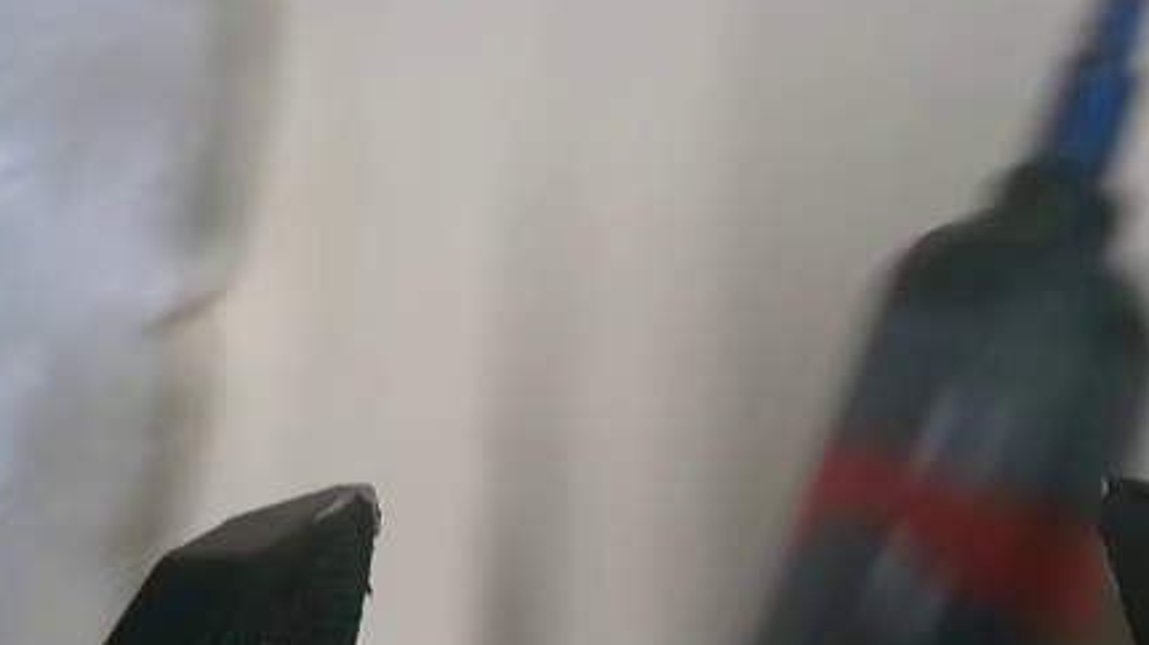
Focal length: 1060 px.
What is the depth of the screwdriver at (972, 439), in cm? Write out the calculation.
Physical size ≈ 2.5 cm
Endpoints: (845, 393), (1098, 485)
Size in pixels = sqrt((1098 - 845)^2 + (485 - 393)^2) = 269 px
Depth = focal length * physical size / size in pixels = 1060 * 2.5 / 269 = 9.9 cm
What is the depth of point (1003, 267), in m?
0.100
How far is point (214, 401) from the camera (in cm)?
19.6
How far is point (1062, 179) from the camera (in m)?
0.106
